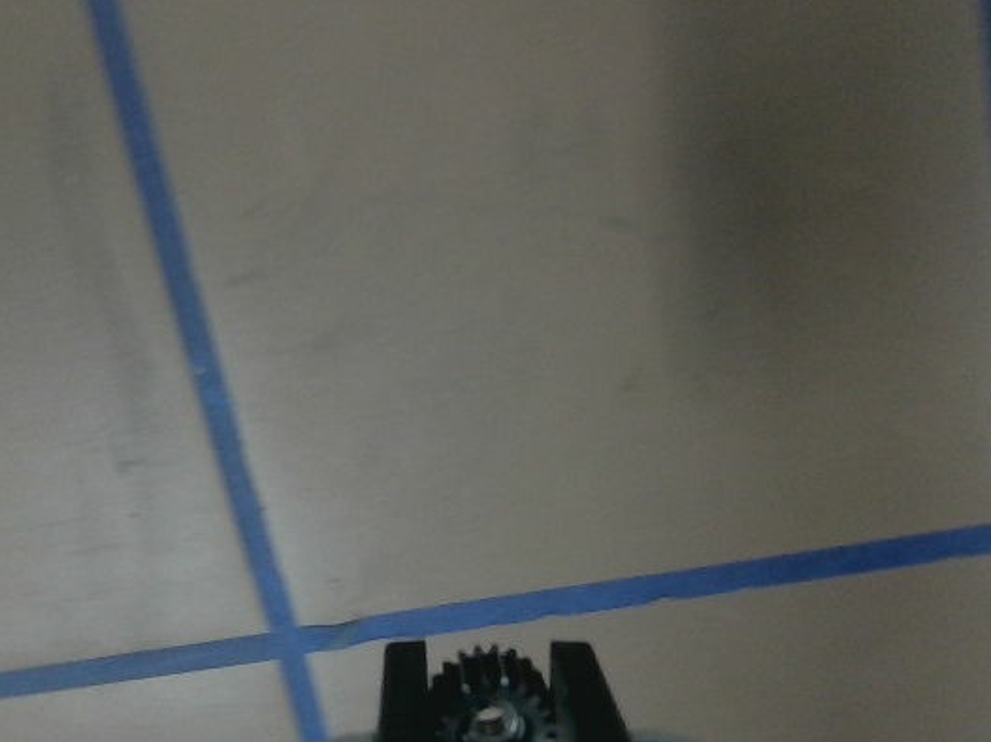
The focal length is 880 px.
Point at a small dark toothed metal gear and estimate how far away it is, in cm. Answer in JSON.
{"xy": [488, 693], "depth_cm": 14.1}
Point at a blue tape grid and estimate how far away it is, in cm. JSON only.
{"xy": [289, 641], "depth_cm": 29.1}
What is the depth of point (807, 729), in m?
0.28
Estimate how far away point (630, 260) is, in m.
0.25
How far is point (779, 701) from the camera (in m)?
0.28
